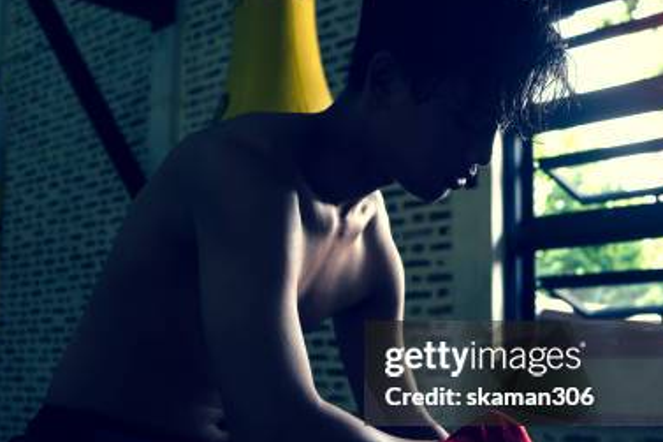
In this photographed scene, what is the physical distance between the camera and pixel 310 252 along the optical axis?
1526 millimetres

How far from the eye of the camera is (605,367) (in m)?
3.44

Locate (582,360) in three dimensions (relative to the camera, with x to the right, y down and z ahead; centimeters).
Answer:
(92, 51, 353)

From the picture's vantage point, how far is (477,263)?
12.5 ft

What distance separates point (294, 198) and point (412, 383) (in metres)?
0.55

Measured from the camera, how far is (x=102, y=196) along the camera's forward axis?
218 inches

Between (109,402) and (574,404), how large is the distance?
101 inches

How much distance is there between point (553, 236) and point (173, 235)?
2.58m

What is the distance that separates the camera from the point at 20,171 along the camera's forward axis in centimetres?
620

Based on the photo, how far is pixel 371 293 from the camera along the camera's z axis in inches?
70.5

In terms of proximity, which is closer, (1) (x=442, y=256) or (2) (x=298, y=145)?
(2) (x=298, y=145)

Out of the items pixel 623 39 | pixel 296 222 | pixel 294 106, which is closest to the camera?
pixel 296 222

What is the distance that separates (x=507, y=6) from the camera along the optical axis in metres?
1.45

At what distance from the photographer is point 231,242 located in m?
1.27

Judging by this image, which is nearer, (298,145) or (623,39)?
(298,145)

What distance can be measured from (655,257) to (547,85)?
1445 centimetres

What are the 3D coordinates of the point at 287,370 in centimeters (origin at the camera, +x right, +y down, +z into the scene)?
(-6, 19, 120)

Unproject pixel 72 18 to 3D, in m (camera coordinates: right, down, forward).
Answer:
(-1.68, -1.31, 6.10)

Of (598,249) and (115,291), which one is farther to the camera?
(598,249)

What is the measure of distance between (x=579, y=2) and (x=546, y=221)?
0.86 metres

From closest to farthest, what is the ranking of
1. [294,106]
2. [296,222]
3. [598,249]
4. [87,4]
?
[296,222]
[294,106]
[87,4]
[598,249]

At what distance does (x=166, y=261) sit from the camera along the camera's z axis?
1.39 meters

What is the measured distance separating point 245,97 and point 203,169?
1.81 metres
